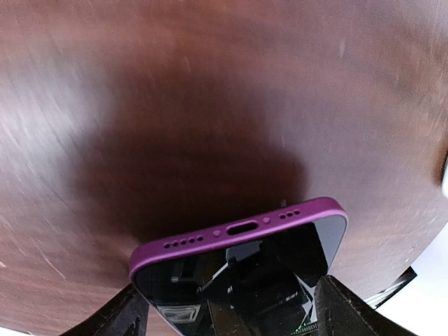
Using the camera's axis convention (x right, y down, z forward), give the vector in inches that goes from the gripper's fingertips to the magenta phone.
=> (0.1, -0.7, -0.8)
